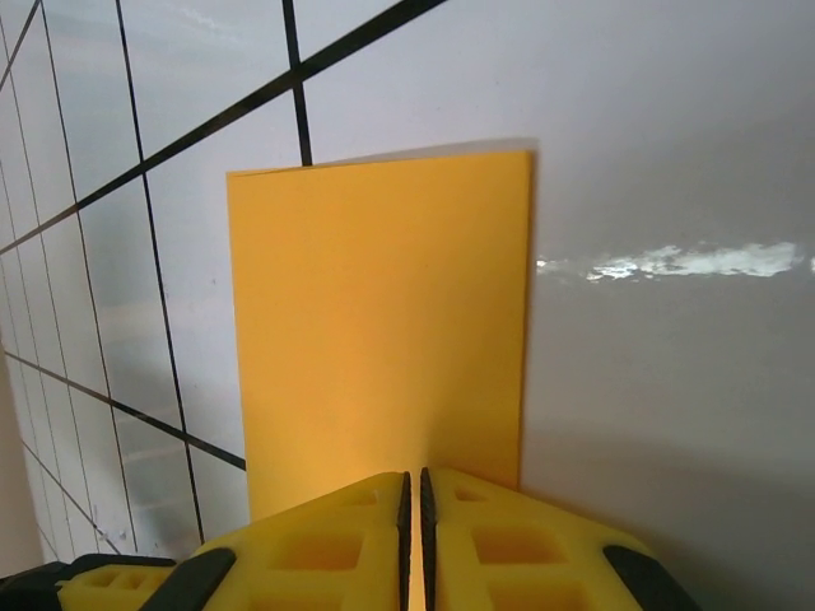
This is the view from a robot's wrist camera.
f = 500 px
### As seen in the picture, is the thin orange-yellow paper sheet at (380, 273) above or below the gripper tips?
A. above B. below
A. above

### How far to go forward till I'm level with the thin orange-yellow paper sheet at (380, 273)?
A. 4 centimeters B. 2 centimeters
B. 2 centimeters

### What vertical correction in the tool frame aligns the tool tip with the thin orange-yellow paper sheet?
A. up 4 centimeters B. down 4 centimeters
A. up 4 centimeters

